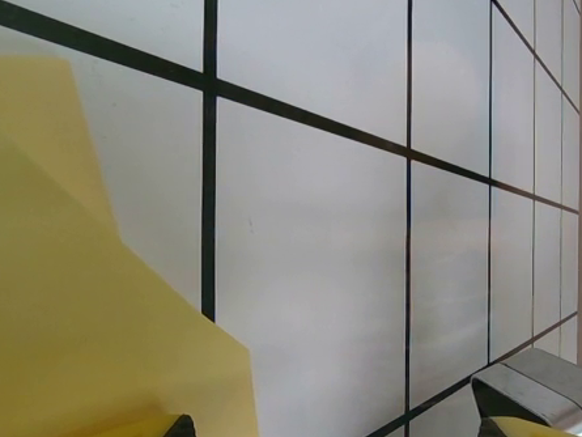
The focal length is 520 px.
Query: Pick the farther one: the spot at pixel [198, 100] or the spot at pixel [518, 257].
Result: The spot at pixel [518, 257]
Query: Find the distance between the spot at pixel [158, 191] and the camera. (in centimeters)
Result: About 10.6 centimetres
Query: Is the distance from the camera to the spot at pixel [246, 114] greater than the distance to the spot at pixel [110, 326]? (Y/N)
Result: Y
